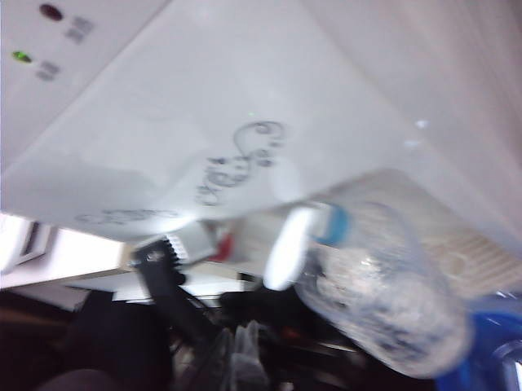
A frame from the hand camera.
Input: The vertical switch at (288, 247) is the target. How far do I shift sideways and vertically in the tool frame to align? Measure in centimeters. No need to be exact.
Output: Go 2 centimeters to the right and 5 centimeters down.
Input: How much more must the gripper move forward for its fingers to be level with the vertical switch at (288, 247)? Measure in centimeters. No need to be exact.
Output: The vertical switch at (288, 247) is 9 centimeters ahead.
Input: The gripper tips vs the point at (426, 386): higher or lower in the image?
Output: In the image, the gripper tips appear higher than the point at (426, 386).
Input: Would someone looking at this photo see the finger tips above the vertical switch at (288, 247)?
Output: No.
